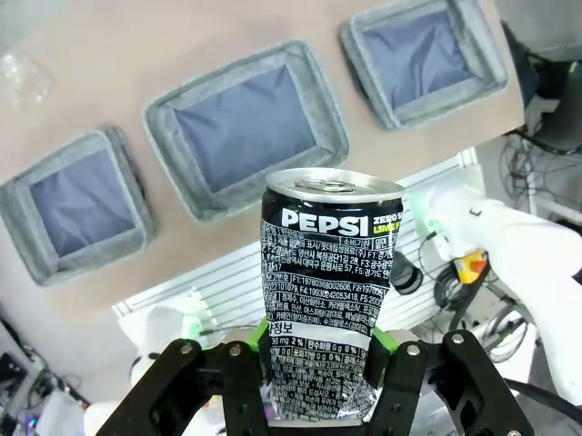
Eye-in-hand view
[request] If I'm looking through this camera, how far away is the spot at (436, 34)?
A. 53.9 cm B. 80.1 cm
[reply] A
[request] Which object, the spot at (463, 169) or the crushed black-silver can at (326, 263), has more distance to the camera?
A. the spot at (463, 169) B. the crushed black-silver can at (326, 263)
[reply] A
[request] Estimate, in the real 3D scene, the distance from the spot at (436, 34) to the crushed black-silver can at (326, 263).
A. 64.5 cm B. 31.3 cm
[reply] A
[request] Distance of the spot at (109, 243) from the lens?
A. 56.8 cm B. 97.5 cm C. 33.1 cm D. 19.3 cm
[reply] A
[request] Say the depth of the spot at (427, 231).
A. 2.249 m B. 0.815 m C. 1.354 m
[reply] B
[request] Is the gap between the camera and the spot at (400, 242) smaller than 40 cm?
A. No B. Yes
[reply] A
